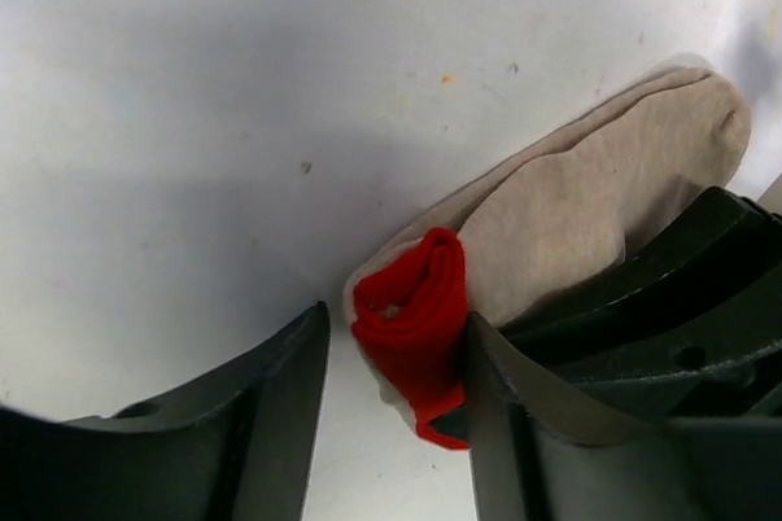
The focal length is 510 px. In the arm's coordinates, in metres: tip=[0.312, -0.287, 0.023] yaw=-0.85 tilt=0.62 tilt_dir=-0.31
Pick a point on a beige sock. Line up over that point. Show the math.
Beige sock: at (594, 189)
Where the gripper would land: (372, 296)
Gap right in the picture ≈ 0.083 m
Gap up in the picture ≈ 0.020 m
Picture right, in the arm's axes = (cos(yaw), sin(yaw)) = (cos(-0.85), sin(-0.85)) = (0.660, -0.751)
Picture up, in the arm's axes = (-sin(yaw), cos(yaw)) = (0.751, 0.660)
Move = gap right × picture right + gap up × picture up = 0.083 × (0.660, -0.751) + 0.020 × (0.751, 0.660) = (0.070, -0.049) m
New position = tip + move = (0.312, -0.287) + (0.070, -0.049) = (0.382, -0.336) m
Distance to move = √(0.070² + (-0.049)²) = 0.085 m
Lined up to begin with (within 0.02 m)? 0.085 ≥ 0.02, so no
